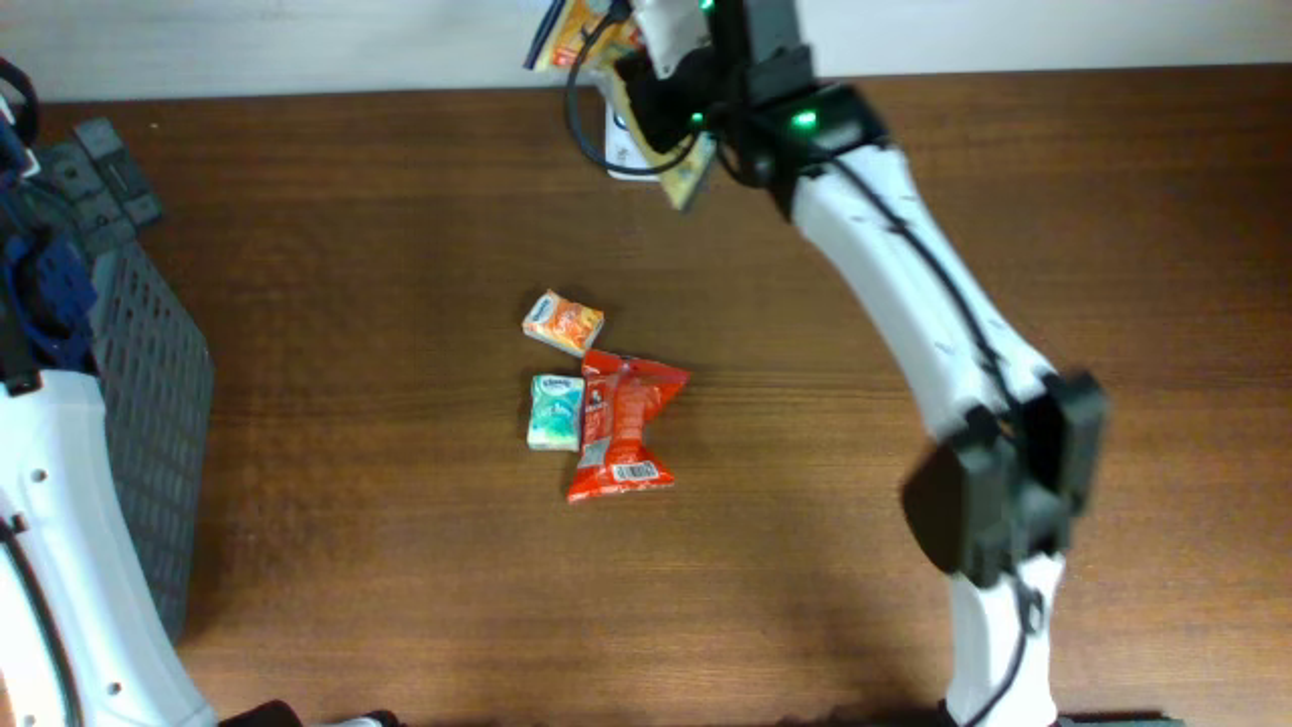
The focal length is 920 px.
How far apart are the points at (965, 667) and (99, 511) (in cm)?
54.4
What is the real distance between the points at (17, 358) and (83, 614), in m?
0.11
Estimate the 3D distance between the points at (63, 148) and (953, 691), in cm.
68.7
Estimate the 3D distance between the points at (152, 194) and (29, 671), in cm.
31.5
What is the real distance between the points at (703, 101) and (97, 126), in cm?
39.1
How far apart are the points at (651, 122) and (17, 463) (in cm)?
47.9
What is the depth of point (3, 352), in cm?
37.8
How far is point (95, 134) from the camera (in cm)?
55.7
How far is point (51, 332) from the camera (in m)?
0.40
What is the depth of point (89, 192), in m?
0.54
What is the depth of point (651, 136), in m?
0.71
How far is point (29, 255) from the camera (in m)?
0.40
